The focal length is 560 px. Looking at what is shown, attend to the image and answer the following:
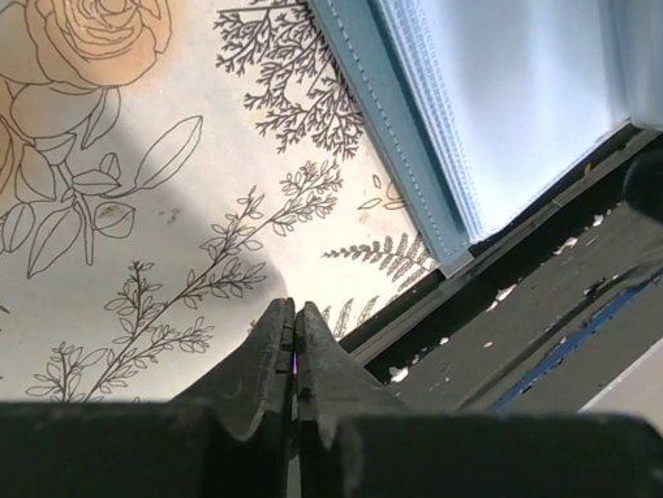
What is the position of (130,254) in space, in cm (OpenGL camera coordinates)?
(-4.6, -0.1, -12.6)

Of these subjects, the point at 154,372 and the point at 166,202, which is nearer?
the point at 166,202

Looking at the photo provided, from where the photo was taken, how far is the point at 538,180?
0.18 metres

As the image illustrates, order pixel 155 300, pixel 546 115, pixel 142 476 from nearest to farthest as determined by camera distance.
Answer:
pixel 142 476 → pixel 155 300 → pixel 546 115

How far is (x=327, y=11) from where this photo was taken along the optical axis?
121 mm

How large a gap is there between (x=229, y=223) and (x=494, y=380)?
0.15 metres

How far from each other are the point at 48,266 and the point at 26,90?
3.8 centimetres

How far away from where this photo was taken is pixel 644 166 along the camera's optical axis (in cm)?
11.1

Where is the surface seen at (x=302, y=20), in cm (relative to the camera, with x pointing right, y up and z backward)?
(-0.7, 5.0, -12.2)

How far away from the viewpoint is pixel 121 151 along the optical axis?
4.51 inches

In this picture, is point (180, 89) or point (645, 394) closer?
point (180, 89)

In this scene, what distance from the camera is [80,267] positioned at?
12.1cm

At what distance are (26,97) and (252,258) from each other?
0.07 metres

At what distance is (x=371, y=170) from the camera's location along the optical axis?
0.15 meters

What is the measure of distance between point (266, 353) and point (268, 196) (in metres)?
0.05

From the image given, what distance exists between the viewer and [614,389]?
0.31m

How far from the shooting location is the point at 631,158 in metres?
0.22

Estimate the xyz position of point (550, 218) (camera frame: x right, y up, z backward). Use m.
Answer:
(0.083, 0.012, -0.218)

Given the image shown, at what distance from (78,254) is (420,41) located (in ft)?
0.30

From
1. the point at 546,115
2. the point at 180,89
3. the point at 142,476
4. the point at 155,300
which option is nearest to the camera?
the point at 142,476

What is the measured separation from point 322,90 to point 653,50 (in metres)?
0.11

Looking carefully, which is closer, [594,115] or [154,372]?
[154,372]

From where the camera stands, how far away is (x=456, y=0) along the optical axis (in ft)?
0.44
